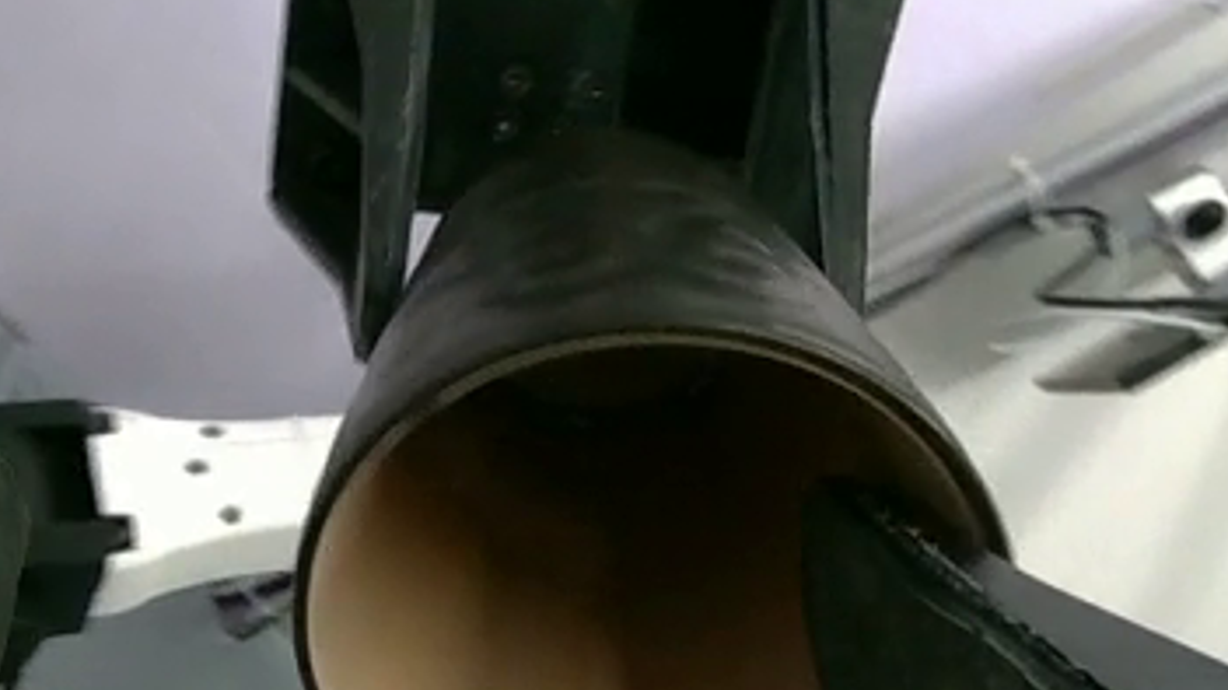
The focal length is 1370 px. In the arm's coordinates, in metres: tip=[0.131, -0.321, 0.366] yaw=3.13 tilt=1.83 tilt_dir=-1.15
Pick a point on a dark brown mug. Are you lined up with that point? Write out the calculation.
Dark brown mug: at (547, 586)
Going straight down, the gripper lands at: (406, 494)
Gap right in the image ~ 0.028 m
Gap up in the image ~ 0.017 m, ignoring height (the point only appears below the landing spot because of the viewpoint)
Image right, in the arm's axes = (cos(yaw), sin(yaw)) = (cos(3.13), sin(3.13)) = (-1.000, 0.012)
Image up, in the arm's axes = (-sin(yaw), cos(yaw)) = (-0.012, -1.000)
Move = gap right * image right + gap up * image up = 0.028 * (-1.000, 0.012) + 0.017 * (-0.012, -1.000) = (-0.028, -0.017) m
Goal = tip + move = (0.131, -0.321) + (-0.028, -0.017) = (0.103, -0.338) m
Length of the move = sqrt((-0.028)**2 + (-0.017)**2) = 0.033 m
Lined up (within 0.02 m)? 0.033 >= 0.02, so no
